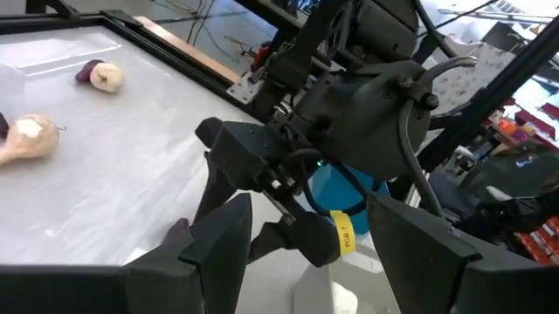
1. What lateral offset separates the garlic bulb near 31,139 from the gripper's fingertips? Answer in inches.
Left: 9.8 in
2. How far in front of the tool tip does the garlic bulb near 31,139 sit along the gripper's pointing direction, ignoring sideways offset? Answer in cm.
About 16.0 cm
